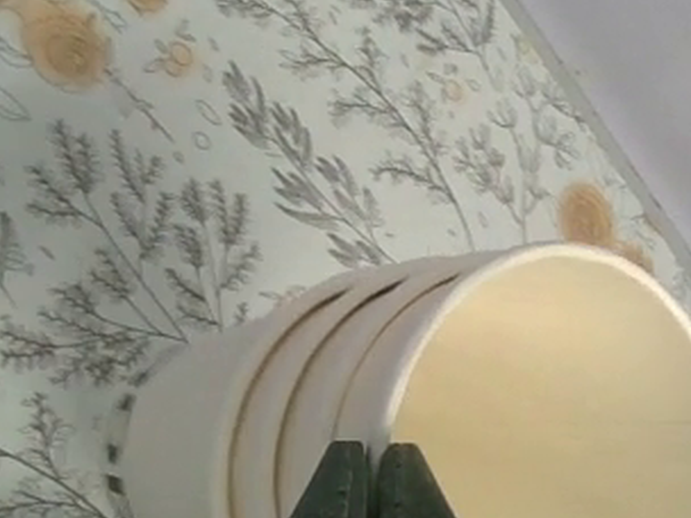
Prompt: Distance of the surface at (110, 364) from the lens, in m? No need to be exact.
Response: 0.33 m

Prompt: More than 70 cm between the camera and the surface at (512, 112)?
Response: No

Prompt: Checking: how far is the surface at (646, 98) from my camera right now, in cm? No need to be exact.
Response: 48 cm

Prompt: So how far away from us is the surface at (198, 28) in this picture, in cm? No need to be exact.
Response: 37 cm

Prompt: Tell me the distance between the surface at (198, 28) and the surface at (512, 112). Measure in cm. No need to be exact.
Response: 16 cm

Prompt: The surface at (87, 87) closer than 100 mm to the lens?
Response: No

